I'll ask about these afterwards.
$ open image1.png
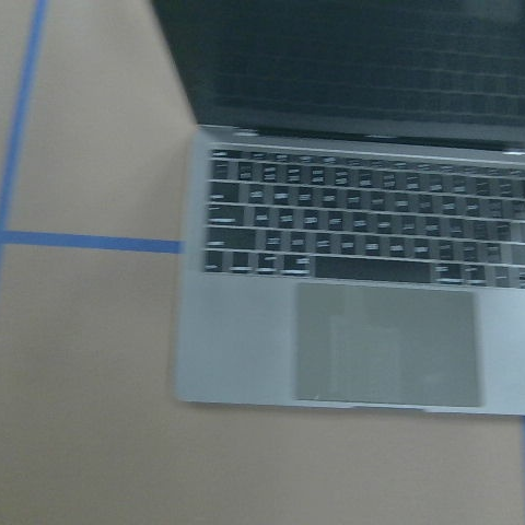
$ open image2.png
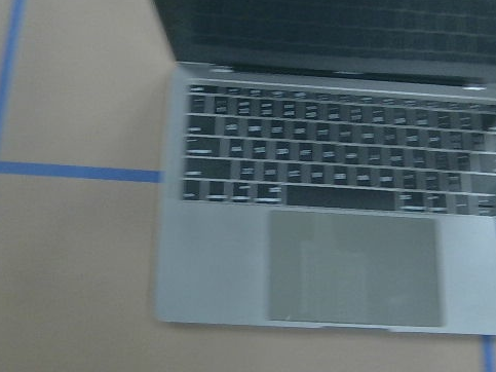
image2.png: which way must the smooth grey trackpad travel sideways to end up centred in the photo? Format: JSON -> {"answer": "left"}
